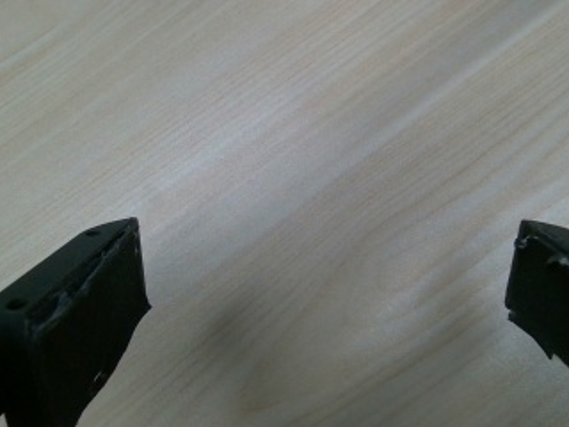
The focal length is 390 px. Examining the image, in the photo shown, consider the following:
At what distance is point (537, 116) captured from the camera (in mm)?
123

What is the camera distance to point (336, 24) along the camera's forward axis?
5.60 inches

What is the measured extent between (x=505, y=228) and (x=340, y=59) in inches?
3.12

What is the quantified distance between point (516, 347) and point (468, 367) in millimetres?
15

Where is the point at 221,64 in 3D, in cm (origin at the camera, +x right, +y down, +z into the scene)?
(-2.3, -5.5, 14.4)

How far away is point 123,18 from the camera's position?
0.511 feet

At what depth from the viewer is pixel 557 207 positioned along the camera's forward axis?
4.50 inches

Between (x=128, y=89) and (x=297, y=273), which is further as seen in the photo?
(x=128, y=89)

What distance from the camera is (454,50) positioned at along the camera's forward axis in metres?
0.133

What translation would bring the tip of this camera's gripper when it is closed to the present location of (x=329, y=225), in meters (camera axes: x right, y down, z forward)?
(0.003, -0.004, 0.009)

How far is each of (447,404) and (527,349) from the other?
2.7 cm

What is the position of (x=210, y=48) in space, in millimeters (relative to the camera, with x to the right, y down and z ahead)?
(-28, -62, 146)

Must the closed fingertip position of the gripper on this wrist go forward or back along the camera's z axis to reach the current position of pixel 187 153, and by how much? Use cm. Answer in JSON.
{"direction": "forward", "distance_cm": 2.2}

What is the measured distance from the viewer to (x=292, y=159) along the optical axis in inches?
5.12

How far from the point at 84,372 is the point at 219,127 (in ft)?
0.295

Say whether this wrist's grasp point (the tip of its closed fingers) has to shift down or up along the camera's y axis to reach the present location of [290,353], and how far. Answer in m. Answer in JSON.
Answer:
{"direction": "down", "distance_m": 0.034}

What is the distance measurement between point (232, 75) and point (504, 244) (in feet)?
0.353

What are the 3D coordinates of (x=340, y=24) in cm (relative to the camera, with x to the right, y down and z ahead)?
(2.1, -7.0, 14.2)

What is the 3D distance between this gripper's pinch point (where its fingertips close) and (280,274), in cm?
1.8

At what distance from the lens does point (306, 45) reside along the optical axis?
0.463ft

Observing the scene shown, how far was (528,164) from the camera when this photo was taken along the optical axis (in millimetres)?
119

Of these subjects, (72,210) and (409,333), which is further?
(72,210)

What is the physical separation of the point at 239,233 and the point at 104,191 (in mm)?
52

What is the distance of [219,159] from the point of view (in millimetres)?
133
